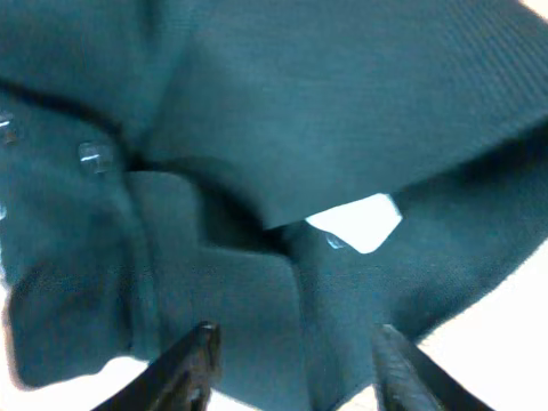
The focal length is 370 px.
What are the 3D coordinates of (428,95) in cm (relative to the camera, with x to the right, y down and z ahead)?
(4.0, -2.8, 9.3)

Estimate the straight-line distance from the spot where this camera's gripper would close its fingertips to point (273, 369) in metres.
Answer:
0.07

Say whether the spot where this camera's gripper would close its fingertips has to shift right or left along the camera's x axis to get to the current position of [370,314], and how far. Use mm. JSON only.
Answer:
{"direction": "right", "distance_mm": 33}

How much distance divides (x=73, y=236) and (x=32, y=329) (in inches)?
1.98

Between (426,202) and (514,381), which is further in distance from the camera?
(514,381)

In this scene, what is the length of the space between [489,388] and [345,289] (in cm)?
7.8

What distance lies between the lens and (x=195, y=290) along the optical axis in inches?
6.20

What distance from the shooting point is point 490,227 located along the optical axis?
10.7cm

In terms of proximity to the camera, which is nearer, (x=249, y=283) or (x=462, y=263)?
(x=462, y=263)

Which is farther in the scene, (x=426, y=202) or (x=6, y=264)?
(x=6, y=264)

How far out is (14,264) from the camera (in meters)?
0.18

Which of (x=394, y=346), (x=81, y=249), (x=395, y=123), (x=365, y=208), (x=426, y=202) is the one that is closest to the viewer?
(x=394, y=346)

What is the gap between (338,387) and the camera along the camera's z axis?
16.1cm

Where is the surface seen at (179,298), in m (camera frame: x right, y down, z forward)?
(-0.040, 0.040, 0.161)

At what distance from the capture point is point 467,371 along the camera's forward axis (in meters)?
0.16

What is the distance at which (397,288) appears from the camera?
13.5cm

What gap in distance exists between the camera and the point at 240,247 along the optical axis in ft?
0.49

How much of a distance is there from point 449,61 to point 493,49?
10mm

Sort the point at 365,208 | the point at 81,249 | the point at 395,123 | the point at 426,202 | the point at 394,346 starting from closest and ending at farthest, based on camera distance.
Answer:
the point at 394,346 → the point at 395,123 → the point at 426,202 → the point at 365,208 → the point at 81,249

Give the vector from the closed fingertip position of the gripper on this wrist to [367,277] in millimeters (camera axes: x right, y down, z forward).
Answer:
(32, -6, 51)

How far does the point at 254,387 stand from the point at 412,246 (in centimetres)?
9.3

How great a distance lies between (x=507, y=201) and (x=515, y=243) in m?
0.01

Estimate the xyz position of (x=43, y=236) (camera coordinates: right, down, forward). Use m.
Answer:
(-0.106, 0.015, 0.177)

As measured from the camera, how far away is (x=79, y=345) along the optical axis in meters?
0.18

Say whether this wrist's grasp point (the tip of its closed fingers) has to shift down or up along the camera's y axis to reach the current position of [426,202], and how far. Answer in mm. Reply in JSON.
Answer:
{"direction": "up", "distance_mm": 35}

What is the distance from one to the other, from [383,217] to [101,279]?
0.13 metres

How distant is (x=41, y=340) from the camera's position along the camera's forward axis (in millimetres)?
181
